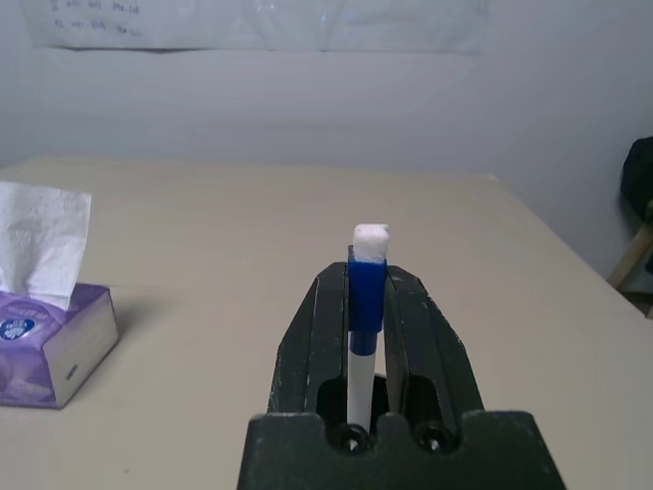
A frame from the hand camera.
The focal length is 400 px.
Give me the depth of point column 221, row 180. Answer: Approx. 90.9 centimeters
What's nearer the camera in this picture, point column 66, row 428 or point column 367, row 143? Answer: Point column 66, row 428
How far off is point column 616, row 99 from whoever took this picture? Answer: Approx. 123.0 centimeters
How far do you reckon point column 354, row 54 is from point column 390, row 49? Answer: Approx. 10.4 centimeters
